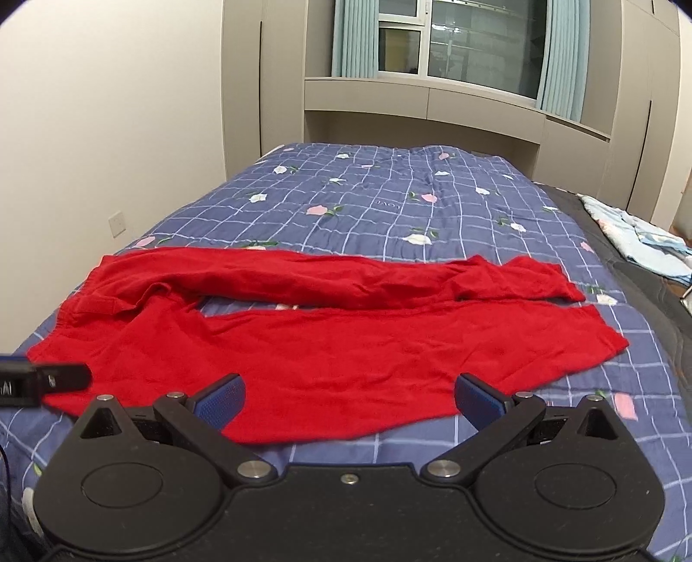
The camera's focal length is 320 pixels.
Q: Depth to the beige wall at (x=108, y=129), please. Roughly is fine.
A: About 36 inches.
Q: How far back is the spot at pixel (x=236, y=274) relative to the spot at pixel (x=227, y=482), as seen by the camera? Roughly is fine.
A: About 12 inches.
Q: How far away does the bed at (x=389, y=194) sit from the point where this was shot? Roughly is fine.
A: About 30 inches.
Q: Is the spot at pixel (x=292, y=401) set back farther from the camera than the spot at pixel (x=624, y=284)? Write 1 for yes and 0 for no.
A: 0
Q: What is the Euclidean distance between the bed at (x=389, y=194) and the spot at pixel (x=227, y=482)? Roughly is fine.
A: About 30 inches.
